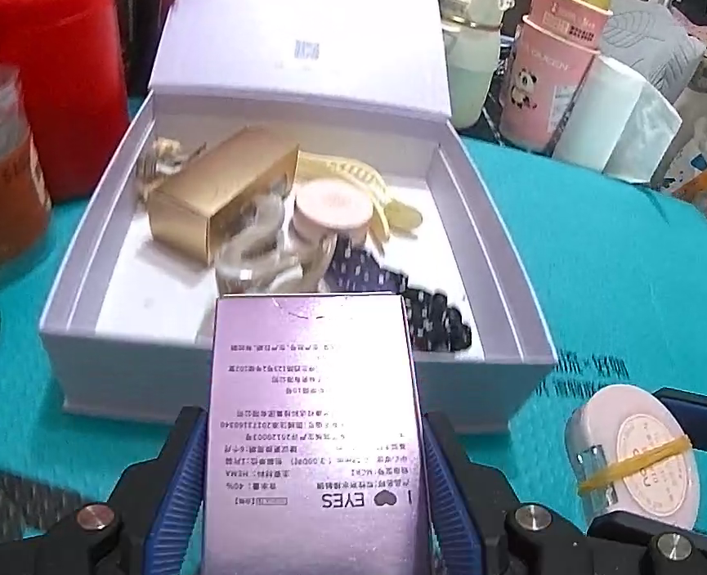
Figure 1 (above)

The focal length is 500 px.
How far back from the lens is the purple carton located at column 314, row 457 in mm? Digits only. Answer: 107
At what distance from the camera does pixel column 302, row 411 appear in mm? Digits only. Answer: 113
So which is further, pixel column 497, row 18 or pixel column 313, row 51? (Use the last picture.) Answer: pixel column 497, row 18
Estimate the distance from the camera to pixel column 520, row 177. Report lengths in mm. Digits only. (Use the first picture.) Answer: 424
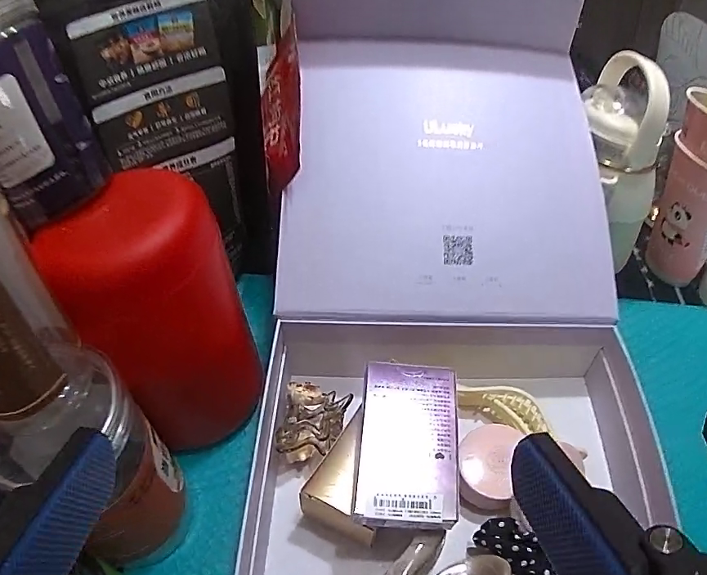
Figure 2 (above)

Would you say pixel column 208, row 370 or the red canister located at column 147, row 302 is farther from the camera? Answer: pixel column 208, row 370
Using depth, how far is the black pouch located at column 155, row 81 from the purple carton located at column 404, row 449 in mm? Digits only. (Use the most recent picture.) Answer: 252
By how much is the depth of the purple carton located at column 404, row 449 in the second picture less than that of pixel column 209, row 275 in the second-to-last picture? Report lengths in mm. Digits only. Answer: 39
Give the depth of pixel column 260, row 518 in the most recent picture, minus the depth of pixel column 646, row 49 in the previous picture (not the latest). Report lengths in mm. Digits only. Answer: -362
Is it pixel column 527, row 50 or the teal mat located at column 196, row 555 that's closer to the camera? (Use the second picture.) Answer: teal mat located at column 196, row 555
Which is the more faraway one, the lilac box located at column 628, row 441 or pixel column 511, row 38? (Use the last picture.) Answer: pixel column 511, row 38
